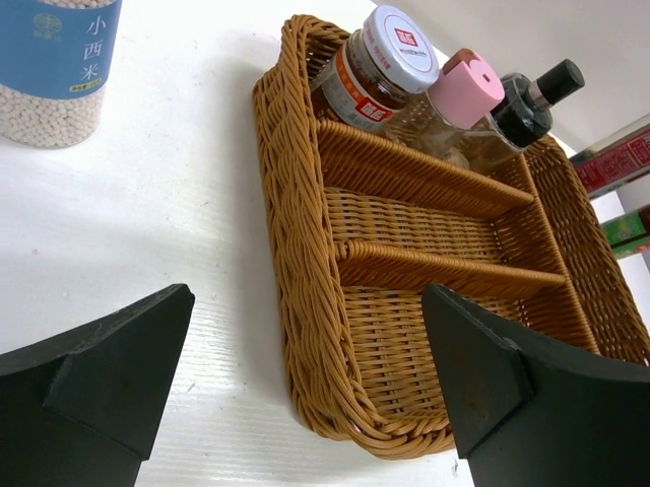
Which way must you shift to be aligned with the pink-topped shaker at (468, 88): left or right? Right.
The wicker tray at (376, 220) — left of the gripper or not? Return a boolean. False
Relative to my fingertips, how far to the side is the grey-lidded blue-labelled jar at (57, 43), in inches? Left 3.9 in.
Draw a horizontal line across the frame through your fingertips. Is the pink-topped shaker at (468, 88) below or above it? Above.
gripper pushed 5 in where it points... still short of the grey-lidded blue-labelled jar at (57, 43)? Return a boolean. False
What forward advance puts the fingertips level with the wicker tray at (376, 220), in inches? 5.5 in.
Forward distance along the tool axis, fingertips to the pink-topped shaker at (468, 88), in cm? 17.3 cm.
